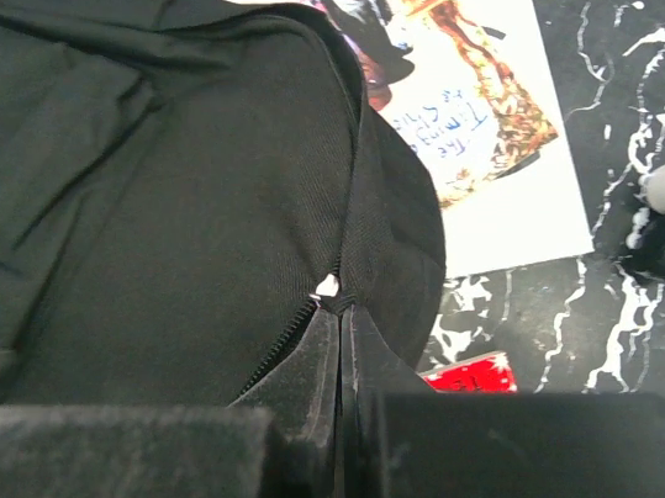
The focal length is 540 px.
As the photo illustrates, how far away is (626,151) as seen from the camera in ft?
1.133

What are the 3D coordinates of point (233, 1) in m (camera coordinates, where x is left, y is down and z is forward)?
(0.063, -0.158, 0.343)

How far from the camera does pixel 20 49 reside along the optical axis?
33.0cm

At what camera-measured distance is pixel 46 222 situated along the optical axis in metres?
0.316

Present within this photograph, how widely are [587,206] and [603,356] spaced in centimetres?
9.6

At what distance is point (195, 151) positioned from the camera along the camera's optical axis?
0.323 meters

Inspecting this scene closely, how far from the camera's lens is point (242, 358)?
1.009ft

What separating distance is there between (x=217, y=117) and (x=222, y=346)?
136 mm

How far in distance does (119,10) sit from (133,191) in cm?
11.0

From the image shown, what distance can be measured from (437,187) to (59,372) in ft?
0.807

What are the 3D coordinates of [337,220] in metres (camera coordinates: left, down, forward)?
(-0.003, -0.016, 0.298)

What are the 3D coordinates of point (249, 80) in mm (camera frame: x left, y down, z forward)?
(49, -101, 321)

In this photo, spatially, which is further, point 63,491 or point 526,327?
point 526,327

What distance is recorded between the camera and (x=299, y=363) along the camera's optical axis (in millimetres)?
100

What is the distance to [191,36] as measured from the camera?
1.057 feet

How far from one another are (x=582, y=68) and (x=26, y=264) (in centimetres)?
37.2

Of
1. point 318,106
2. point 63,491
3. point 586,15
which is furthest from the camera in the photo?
point 586,15

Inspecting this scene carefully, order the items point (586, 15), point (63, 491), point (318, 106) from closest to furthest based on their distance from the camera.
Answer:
point (63, 491) < point (318, 106) < point (586, 15)

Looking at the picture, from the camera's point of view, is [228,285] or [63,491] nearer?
[63,491]

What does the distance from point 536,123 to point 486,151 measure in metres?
0.036

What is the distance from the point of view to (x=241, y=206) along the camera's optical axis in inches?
12.35

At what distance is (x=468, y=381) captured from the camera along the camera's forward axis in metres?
0.312
